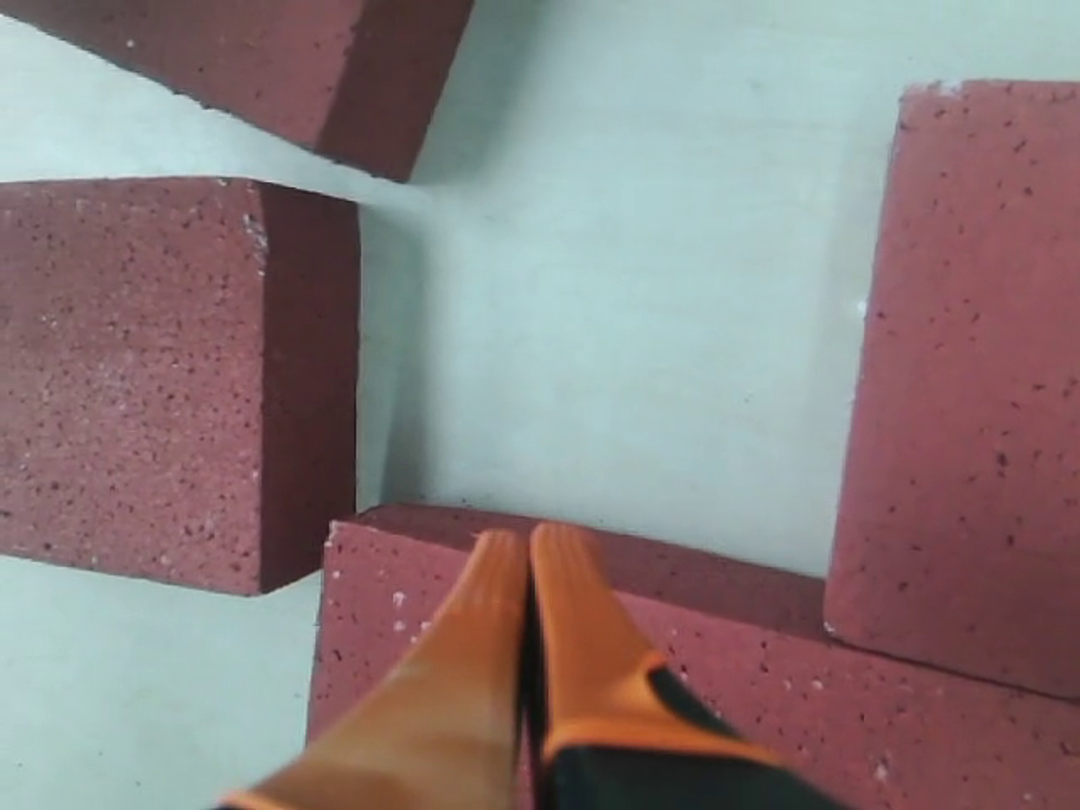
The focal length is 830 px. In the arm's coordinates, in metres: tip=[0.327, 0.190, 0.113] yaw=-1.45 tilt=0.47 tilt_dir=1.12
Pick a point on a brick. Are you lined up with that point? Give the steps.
Brick: pixel (178, 313)
Where the gripper would land: (704, 440)
Gap right in the picture ≈ -0.142 m
Gap up in the picture ≈ 0.032 m
Picture right, in the arm's axes = (cos(yaw), sin(yaw)) = (cos(-1.45), sin(-1.45)) = (0.121, -0.993)
Picture up, in the arm's axes = (-sin(yaw), cos(yaw)) = (0.993, 0.121)
Move = gap right × picture right + gap up × picture up = -0.142 × (0.121, -0.993) + 0.032 × (0.993, 0.121) = (0.015, 0.145) m
New position = tip + move = (0.327, 0.190) + (0.015, 0.145) = (0.342, 0.335) m
Distance to move = √(0.015² + 0.145²) = 0.146 m
Lined up (within 0.02 m)? 0.146 ≥ 0.02, so no
